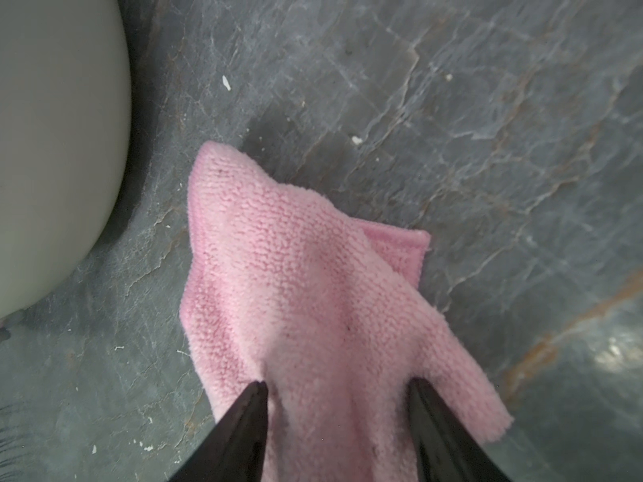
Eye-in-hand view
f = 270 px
how far forward must the claw go to be level with the pink cloth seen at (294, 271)
In mm, please.
Answer: 19 mm.
How should I move — left/right, up/down — so the gripper aims at the pink cloth? In mm, please.
Answer: 17 mm to the left, 36 mm up.
